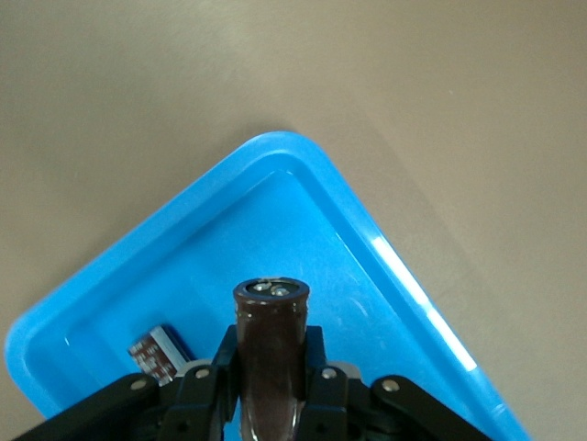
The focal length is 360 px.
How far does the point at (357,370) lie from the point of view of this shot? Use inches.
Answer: 6 in
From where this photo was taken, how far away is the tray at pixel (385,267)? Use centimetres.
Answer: 23 cm
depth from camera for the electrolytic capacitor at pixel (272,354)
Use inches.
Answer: 5 in
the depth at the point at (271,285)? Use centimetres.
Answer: 14 cm
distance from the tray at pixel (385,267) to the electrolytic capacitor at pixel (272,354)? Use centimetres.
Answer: 13 cm
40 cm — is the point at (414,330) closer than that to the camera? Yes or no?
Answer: yes
